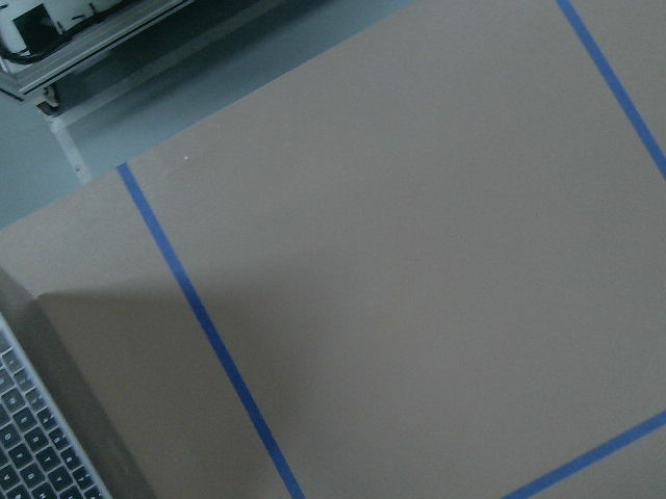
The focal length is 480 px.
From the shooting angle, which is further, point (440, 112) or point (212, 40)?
point (212, 40)

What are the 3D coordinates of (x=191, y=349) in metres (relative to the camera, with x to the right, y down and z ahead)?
(-0.120, 0.084, 0.410)

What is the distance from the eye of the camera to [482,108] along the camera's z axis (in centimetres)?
40.6

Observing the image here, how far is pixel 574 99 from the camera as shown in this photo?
0.402m

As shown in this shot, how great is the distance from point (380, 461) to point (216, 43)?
3.786ft

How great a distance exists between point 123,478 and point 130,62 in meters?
1.156

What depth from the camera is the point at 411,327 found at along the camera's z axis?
0.403 m

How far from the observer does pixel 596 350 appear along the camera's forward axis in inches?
15.58

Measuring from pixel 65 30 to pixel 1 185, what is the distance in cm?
46.2

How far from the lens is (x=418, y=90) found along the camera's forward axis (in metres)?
0.409

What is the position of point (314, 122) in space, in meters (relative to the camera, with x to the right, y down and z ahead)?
(-0.016, -0.110, 0.412)

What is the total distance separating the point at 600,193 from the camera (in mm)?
399

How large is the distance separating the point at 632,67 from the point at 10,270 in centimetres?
55.5

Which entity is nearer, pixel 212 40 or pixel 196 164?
pixel 196 164

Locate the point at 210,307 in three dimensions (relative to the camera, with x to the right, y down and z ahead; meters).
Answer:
(-0.104, 0.047, 0.411)

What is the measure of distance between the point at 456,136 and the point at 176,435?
13.60 inches

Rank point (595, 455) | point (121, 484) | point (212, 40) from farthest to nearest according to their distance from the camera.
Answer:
point (212, 40) → point (595, 455) → point (121, 484)

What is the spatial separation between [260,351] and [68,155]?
110.5cm

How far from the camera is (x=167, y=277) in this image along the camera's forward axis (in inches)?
16.25

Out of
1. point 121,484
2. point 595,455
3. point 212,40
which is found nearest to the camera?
point 121,484

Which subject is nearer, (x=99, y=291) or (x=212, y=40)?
(x=99, y=291)

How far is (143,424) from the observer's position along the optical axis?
410 millimetres

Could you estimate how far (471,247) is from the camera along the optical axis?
403 millimetres
